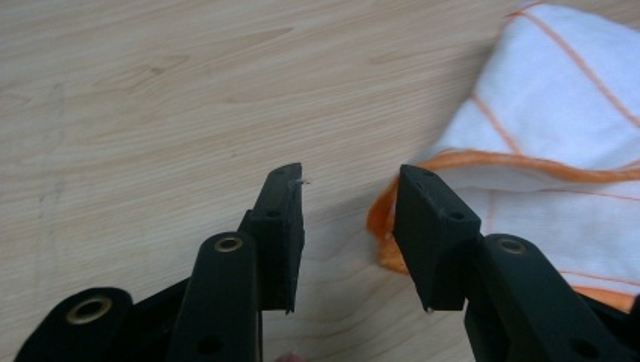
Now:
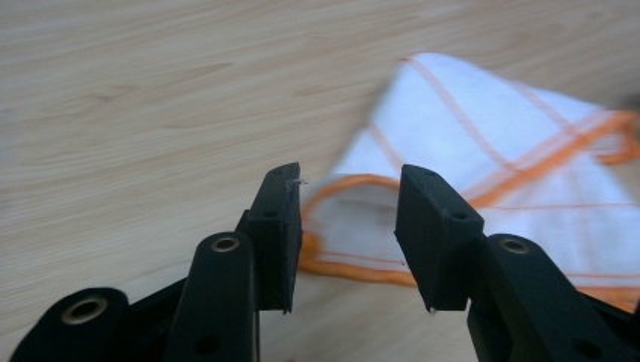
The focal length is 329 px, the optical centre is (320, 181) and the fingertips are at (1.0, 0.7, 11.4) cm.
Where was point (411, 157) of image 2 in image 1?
[530, 135]
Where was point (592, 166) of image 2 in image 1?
out of view
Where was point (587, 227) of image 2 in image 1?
out of view
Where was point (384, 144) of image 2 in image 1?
[491, 119]
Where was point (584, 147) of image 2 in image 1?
out of view
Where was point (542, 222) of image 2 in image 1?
out of view
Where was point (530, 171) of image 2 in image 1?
out of view
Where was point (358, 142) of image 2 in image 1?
[458, 117]
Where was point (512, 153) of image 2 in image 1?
out of view
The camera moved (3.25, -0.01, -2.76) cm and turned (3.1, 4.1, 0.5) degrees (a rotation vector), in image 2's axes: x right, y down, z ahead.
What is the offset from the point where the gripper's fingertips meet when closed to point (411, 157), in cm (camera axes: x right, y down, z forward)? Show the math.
Match in image 1: (530, 135)
Lens distortion: small
Corrected for the turn = (530, 135) rotated by (-3.1, -4.1, -0.5) degrees = (497, 153)
Parallax in x = 497 − 411 = 86 px
Pixels from centre = 497 − 320 = 177 px
Depth = (focal length × move right − pixels from centre × move ahead) ÷ parallax = (329 × 3.25 − 177 × (-2.76)) ÷ 86 = (1069.25 − (-488.52)) ÷ 86 = 1557.77 ÷ 86 = 18.1 cm
Right of the camera = (x − centre x) × depth ÷ focal length = (411 − 320) × 18.1 ÷ 329 = 5.0 cm
Down from the camera = (y − centre y) × depth ÷ focal length = (157 − 181) × 18.1 ÷ 329 = -1.3 cm
From the fingertips = (right, down, depth) − fingertips = (5.0, -1.3, 18.1) − (1.0, 0.7, 11.4) = (4.0, -2.0, 6.7) cm
Between the fingers? no
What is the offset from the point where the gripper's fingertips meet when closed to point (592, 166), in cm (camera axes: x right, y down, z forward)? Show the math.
Match in image 1: out of view, so can't triangulate
Depth ≈ 17.4 cm
Right of the camera ≈ 14.6 cm
Down from the camera ≈ -0.8 cm
From the fingertips = (right, down, depth) − fingertips = (14.6, -0.8, 17.4) − (1.0, 0.7, 11.4) = (13.6, -1.5, 6.0) cm
Between the fingers? no
